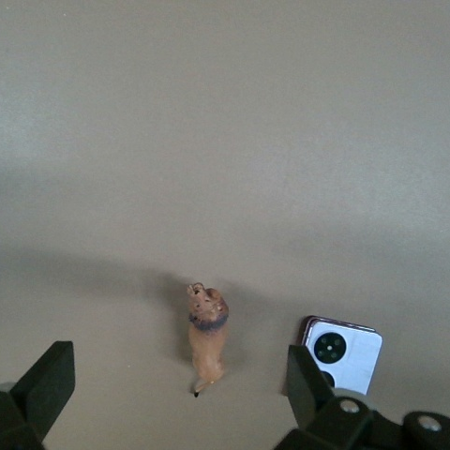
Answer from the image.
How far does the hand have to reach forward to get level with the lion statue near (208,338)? It's 12.5 centimeters.
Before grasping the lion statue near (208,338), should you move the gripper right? yes
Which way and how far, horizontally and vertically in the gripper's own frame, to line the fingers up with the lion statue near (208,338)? Shift 1.3 centimeters to the right and 3.7 centimeters down.
